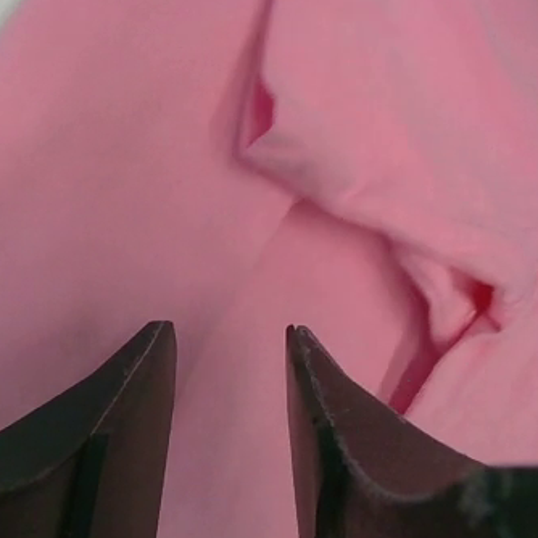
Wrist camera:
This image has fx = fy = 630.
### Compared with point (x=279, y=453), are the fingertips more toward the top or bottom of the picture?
top

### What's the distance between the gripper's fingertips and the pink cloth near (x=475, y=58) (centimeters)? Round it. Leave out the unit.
14

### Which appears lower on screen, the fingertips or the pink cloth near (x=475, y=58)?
the fingertips

